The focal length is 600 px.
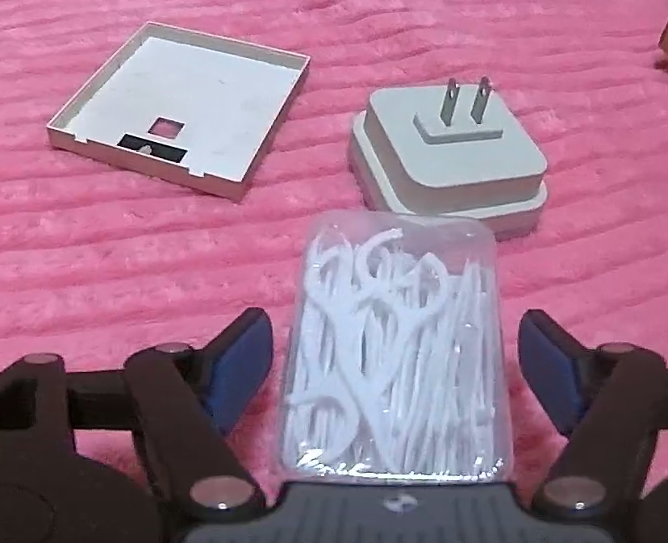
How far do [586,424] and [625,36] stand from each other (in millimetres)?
339

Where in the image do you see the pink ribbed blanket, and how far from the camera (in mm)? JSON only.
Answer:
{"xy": [12, 227], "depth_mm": 193}

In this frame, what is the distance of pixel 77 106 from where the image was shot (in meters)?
0.230

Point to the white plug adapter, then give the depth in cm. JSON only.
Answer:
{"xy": [448, 155], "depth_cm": 20.0}

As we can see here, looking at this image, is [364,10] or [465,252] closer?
[465,252]

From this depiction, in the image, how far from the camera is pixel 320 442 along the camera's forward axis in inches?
5.59

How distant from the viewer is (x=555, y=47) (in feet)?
1.007

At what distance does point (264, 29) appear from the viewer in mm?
284

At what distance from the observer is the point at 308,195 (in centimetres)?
21.8

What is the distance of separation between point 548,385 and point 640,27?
0.329 m

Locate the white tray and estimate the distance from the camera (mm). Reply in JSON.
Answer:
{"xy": [181, 110], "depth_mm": 238}

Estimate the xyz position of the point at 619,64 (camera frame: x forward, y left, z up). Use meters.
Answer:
(0.307, -0.165, 0.117)

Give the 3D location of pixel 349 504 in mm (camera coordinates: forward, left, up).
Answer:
(62, -1, -25)

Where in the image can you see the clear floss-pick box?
(399, 348)

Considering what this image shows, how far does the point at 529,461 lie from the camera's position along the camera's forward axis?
158 millimetres

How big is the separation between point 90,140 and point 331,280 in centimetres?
11.4

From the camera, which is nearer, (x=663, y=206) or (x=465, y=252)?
(x=465, y=252)

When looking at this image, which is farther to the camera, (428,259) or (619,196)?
(619,196)

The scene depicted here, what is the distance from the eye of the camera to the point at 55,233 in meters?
0.195

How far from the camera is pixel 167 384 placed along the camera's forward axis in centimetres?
9.4

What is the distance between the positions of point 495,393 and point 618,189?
133 mm
